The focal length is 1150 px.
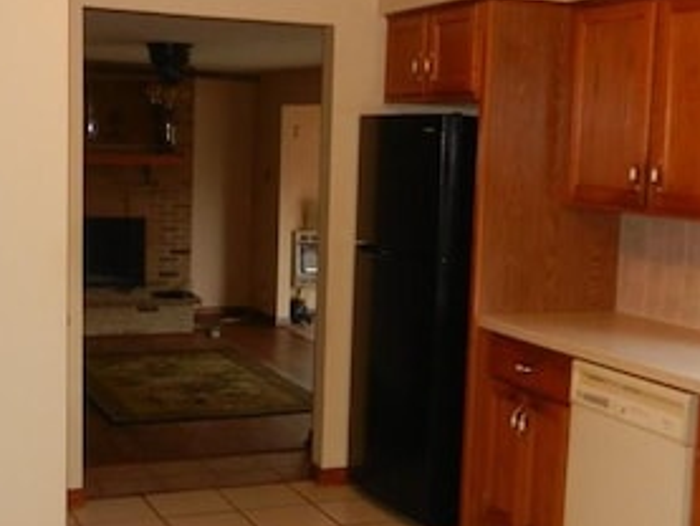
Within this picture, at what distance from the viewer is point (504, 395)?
14.3 ft

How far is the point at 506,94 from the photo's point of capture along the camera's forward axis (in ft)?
14.3

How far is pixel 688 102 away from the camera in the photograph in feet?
12.5

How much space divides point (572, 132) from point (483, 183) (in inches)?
15.9

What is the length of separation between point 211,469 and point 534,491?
180cm

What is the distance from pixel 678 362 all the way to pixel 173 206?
7.47 metres

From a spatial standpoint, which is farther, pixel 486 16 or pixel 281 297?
pixel 281 297

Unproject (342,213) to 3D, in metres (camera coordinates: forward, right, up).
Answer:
(5.09, -0.03, 0.22)

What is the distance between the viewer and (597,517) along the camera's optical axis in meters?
3.76

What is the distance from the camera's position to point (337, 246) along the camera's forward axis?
16.7 ft

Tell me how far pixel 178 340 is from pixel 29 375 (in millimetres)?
5477

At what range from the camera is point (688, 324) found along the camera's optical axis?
425 centimetres

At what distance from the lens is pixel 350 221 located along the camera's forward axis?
16.7 feet

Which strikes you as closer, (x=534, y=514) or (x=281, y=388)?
(x=534, y=514)

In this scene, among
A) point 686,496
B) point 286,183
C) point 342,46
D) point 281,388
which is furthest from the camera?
point 286,183

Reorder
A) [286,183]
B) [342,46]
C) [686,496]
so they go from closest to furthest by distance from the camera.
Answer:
1. [686,496]
2. [342,46]
3. [286,183]

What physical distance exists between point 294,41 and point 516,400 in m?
4.14

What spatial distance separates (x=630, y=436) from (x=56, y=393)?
1.83 m

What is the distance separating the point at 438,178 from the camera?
441 cm

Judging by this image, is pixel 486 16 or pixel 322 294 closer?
pixel 486 16

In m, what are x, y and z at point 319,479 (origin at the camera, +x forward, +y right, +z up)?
(5.17, -0.14, -0.98)

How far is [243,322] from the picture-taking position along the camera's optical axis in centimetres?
1013

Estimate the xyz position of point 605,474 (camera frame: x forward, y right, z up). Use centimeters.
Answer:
(373, 83, -69)
